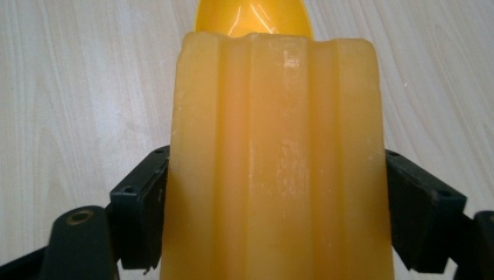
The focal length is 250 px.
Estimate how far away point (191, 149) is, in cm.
7.6
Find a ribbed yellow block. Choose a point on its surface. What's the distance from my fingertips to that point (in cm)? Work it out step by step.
Where the fingertips would meet: pixel (266, 154), depth: about 11.2 cm
Ribbed yellow block: pixel (276, 216), depth: about 7.3 cm
Forward = object depth - fingertip depth = 7.3 - 11.2 = -3.9 cm
Right of the fingertips: about 0.0 cm
Down from the fingertips: about 1.5 cm
Distance = sqrt(forward^2 + right^2 + down^2) = sqrt((-3.9)^2 + 0.0^2 + 1.5^2) = 4.2 cm
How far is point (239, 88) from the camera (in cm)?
8.0
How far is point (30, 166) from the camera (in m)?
0.193
